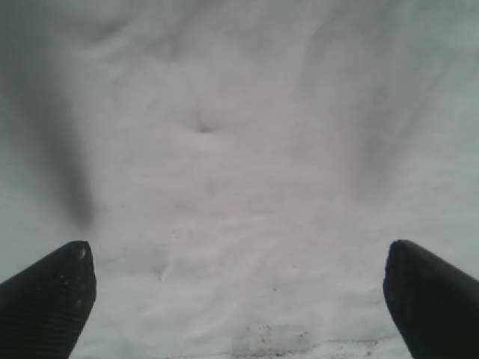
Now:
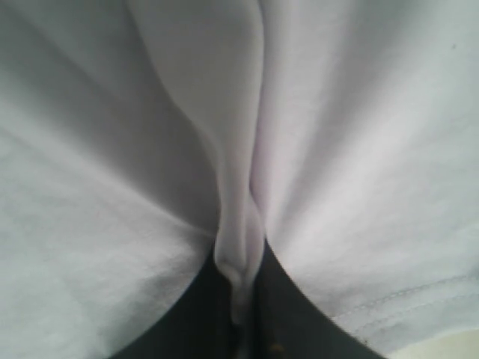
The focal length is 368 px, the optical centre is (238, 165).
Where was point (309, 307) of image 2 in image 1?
on the gripper
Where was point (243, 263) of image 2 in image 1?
moved
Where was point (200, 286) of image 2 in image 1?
on the gripper
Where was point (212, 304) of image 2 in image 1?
on the gripper
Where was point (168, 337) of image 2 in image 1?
on the gripper
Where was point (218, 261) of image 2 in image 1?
on the gripper
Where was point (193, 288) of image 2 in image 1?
on the gripper
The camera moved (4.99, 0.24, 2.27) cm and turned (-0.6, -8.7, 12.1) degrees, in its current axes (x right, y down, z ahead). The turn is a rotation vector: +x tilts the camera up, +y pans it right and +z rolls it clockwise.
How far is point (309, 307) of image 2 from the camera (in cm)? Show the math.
In image 1: it moves with the camera, so can't triangulate
Depth by eye ~ 7.9 cm
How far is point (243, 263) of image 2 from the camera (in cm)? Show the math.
In image 1: it moved, so can't triangulate
Depth by eye ~ 10.1 cm
